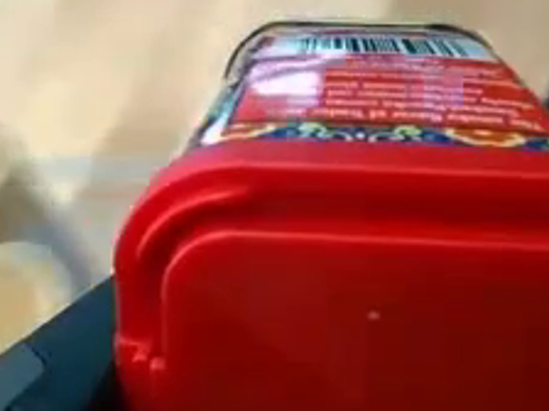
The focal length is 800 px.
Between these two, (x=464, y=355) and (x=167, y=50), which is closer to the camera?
(x=464, y=355)

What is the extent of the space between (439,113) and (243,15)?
17.53 inches

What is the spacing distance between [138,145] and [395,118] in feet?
1.28

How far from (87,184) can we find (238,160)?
1.300ft

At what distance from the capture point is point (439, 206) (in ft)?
0.21

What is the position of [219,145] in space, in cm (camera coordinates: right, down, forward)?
(-0.5, -0.5, 6.8)

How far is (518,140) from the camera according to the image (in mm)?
72

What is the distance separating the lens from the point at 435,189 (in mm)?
63

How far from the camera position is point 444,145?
0.07 m

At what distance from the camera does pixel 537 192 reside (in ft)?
0.21

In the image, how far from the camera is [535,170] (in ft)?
0.21

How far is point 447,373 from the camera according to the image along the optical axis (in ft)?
0.21

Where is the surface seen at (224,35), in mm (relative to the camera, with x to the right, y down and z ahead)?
(-32, -109, 500)

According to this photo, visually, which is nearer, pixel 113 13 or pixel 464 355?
pixel 464 355

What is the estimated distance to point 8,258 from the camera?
27.4cm

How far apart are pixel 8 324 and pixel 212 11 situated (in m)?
0.31

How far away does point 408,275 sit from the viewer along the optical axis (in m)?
0.06

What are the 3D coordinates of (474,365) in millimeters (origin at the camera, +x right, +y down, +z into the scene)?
(16, 13, 65)

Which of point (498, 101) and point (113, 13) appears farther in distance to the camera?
point (113, 13)

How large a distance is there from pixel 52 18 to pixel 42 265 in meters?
0.32
